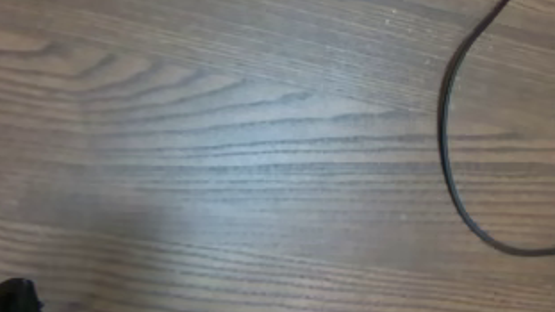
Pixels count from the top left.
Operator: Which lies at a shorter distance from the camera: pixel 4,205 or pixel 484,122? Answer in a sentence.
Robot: The closer one is pixel 4,205.
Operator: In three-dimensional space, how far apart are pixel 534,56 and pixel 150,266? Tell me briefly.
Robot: 34.8 cm
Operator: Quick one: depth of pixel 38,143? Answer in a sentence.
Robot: That's 39.4 cm.
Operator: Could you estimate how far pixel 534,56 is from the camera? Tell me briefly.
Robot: About 47.2 cm.
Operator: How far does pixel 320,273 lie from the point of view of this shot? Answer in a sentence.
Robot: I'd estimate 42.2 cm.
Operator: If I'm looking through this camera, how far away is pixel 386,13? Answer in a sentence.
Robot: Its depth is about 45.0 cm.
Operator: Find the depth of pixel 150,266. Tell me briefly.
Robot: Around 40.1 cm.
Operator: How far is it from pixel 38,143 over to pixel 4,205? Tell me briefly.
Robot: 4.4 cm
